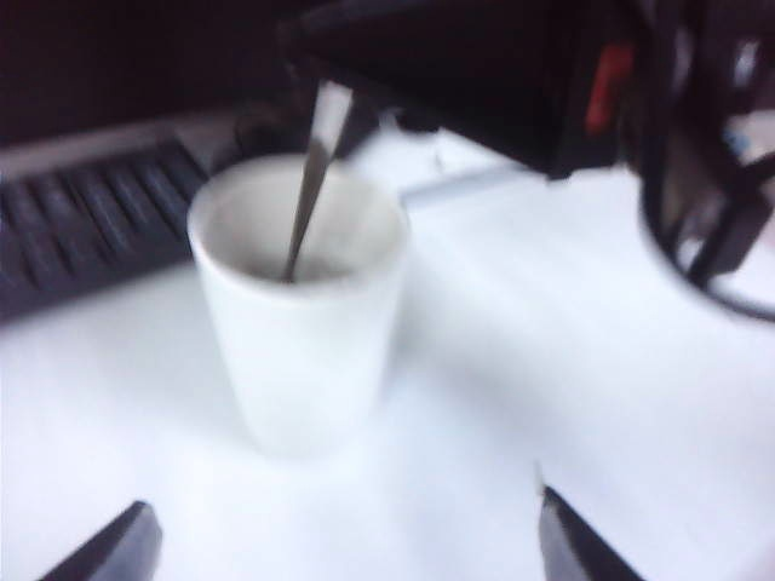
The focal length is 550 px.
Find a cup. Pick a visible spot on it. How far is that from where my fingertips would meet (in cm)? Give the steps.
Where the fingertips would meet: pixel (344, 512), depth ≈ 9.5 cm
Cup: pixel (297, 315), depth ≈ 18.6 cm
Forward = object depth - fingertip depth = 18.6 - 9.5 = 9.1 cm
Right of the fingertips ≈ -2.5 cm
Down from the fingertips ≈ -3.0 cm
Straight-line distance = sqrt(forward^2 + right^2 + down^2) = sqrt(9.1^2 + (-2.5)^2 + (-3.0)^2) = 9.9 cm
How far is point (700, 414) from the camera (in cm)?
31.3
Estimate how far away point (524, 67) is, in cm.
14.4
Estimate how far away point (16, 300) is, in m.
0.30
